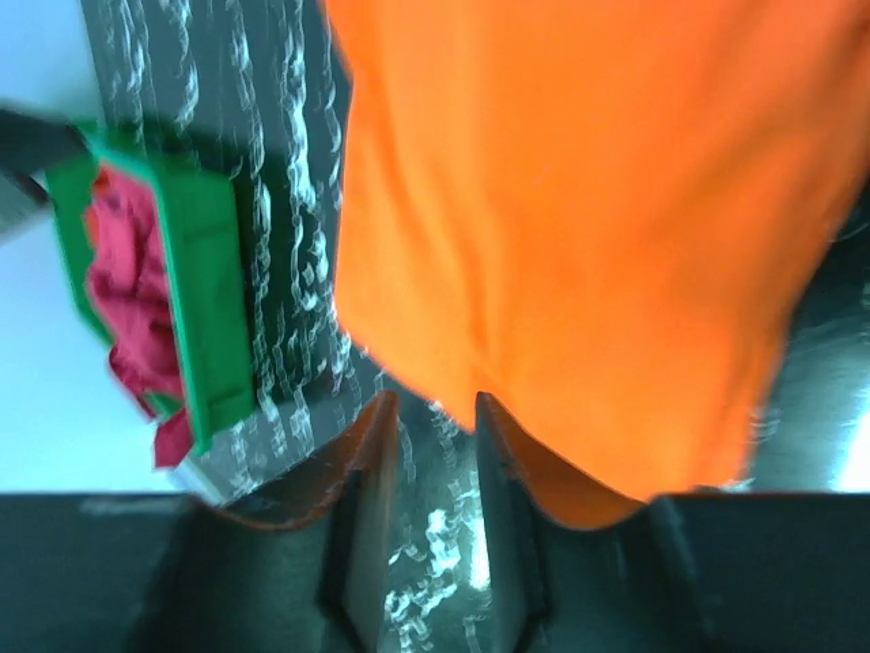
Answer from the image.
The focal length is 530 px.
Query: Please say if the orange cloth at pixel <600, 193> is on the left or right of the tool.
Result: right
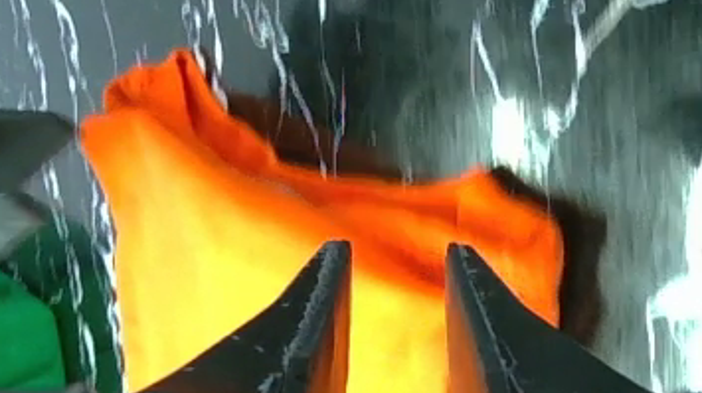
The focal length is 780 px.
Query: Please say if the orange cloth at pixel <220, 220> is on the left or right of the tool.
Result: left
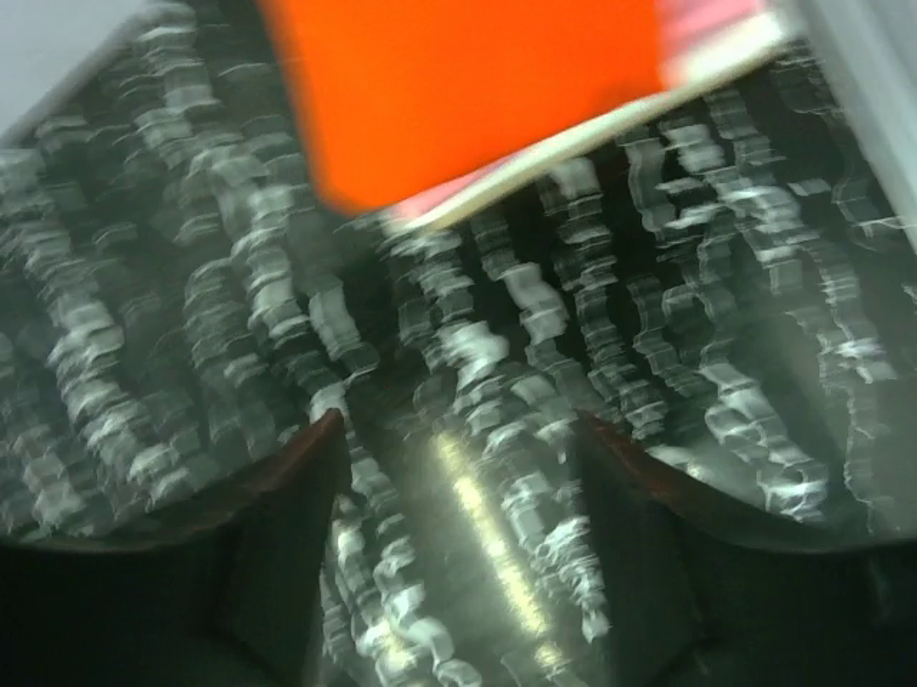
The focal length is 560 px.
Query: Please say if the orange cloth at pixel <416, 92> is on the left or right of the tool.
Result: left
